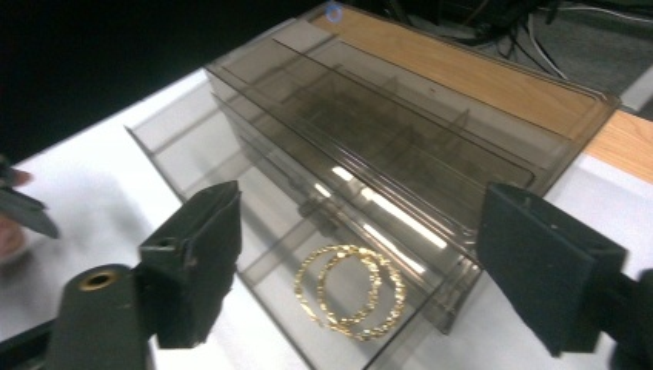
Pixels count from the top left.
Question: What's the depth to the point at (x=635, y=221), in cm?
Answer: 24.1

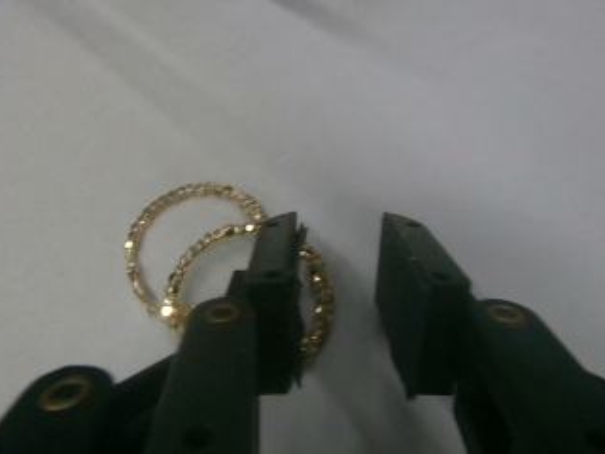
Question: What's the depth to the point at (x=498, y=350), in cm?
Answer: 6.1

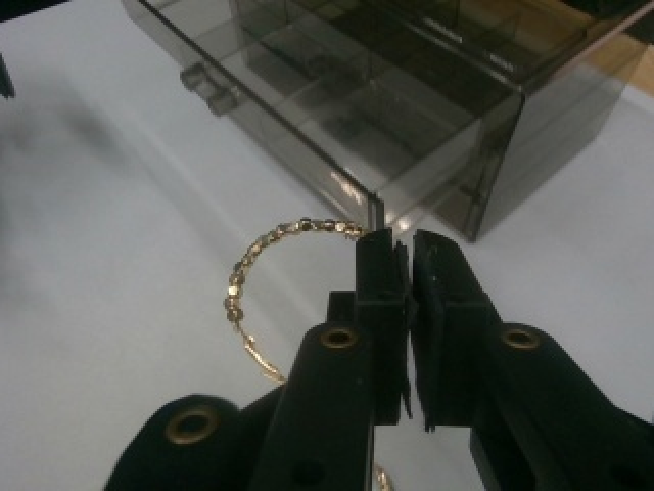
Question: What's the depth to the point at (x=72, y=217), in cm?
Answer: 28.5

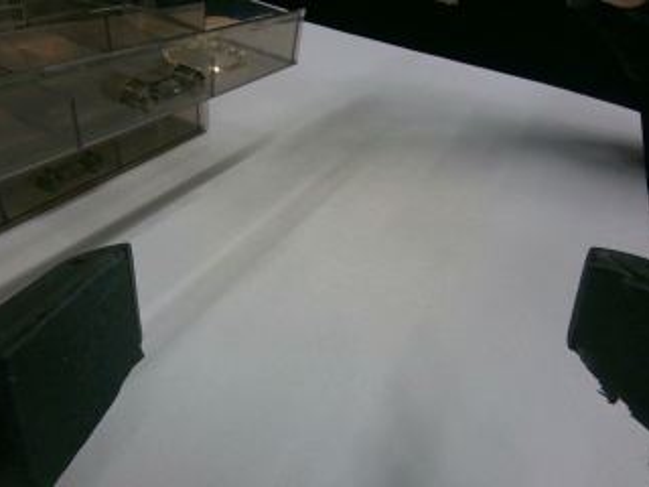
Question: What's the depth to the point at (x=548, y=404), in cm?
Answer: 17.8

